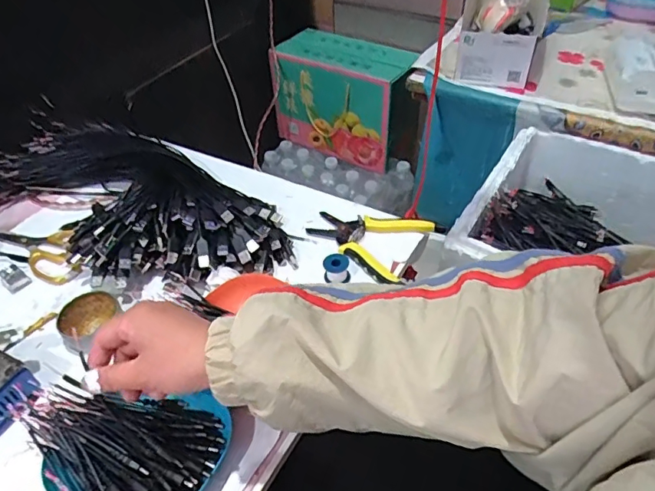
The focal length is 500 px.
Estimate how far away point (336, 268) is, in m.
0.572
